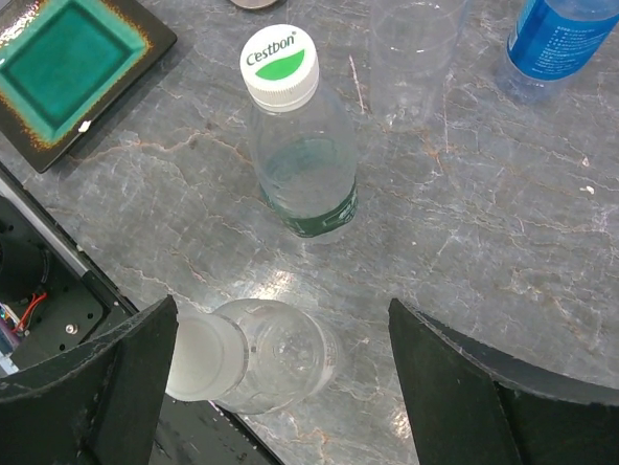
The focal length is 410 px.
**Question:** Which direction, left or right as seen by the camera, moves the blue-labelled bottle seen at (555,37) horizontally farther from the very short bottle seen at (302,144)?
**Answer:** Right.

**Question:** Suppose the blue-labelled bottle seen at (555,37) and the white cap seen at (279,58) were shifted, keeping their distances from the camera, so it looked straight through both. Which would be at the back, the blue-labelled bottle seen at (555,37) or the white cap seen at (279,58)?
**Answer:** The blue-labelled bottle.

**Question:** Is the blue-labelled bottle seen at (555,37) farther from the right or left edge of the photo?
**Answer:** Left.

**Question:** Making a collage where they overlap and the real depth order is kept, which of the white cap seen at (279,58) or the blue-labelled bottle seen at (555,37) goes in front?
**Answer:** The white cap.

